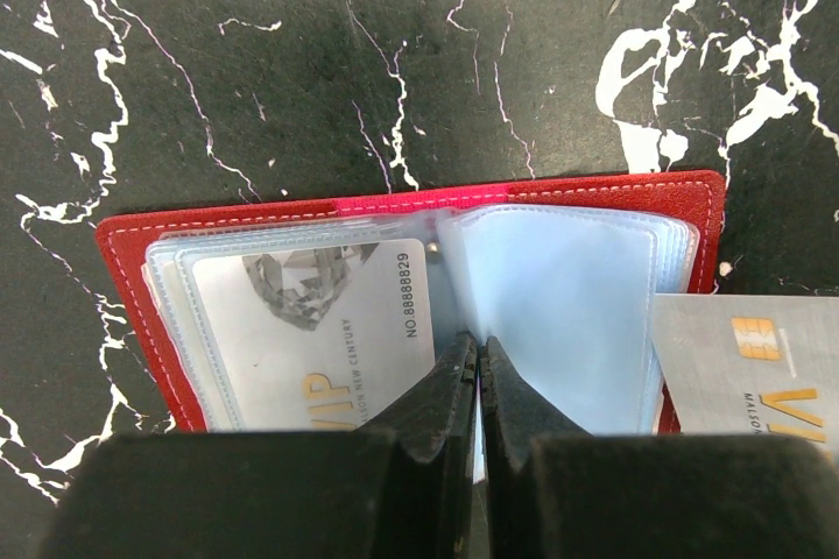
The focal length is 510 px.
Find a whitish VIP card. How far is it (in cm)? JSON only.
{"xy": [317, 311], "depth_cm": 12.7}
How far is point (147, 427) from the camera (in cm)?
15.5
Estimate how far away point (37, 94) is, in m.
0.109
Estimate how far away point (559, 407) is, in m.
0.152
